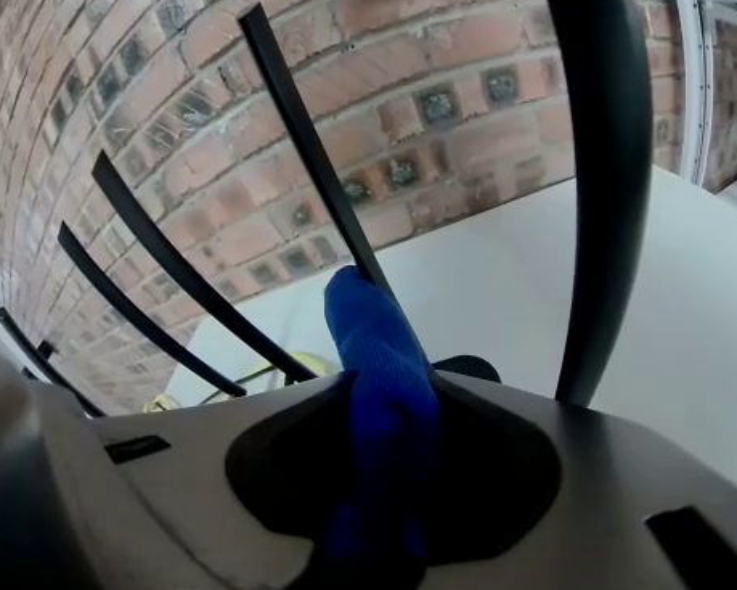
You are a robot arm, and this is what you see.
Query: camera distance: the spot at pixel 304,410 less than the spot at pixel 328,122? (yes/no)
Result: yes
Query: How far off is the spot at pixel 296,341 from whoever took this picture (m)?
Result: about 0.294 m
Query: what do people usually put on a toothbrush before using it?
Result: toothpaste
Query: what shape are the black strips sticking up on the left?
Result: long, thin and slightly curved
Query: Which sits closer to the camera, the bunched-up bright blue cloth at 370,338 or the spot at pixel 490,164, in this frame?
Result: the bunched-up bright blue cloth at 370,338
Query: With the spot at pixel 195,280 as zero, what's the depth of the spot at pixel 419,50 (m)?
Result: about 0.045 m
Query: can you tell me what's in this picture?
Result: a close-up, wide-angle view of a blue fabric-looking thing poking up by some black strips, with a white surface and a brick wall behind.
